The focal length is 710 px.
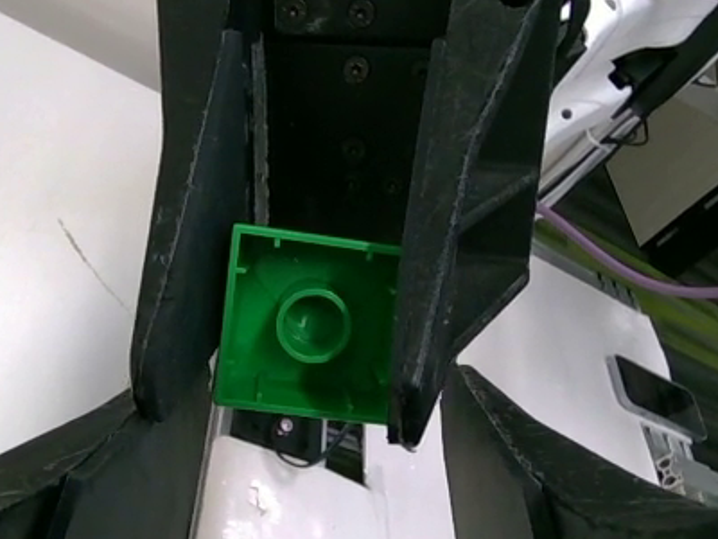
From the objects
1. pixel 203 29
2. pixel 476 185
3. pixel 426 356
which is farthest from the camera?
pixel 476 185

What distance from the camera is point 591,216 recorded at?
3.398m

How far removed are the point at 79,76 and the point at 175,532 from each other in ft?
1.993

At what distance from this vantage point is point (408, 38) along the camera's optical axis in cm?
15.5

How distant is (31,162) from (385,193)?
466mm

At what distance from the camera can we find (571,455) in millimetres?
92

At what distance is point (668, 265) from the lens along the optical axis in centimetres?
353.7

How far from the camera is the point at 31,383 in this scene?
43.6 centimetres

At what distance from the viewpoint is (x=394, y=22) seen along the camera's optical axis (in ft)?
0.506

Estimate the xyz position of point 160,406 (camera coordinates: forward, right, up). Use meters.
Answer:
(0.112, -0.032, -0.022)

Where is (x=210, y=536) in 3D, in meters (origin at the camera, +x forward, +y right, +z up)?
(0.432, -0.093, -0.167)

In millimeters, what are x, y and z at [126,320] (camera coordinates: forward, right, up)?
(506, -168, -37)

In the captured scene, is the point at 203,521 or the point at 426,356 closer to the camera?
the point at 426,356

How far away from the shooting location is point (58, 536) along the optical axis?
7.5 cm

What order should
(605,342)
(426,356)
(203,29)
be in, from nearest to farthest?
(426,356) < (203,29) < (605,342)

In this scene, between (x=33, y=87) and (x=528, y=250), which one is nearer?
(x=528, y=250)

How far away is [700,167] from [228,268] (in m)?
3.631

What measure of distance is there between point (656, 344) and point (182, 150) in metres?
0.952

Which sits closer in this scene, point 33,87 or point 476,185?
point 476,185

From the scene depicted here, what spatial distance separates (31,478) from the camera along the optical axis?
8.1 centimetres

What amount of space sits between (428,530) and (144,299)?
484mm

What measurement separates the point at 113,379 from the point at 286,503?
144mm

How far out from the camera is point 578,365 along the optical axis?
2.644 feet
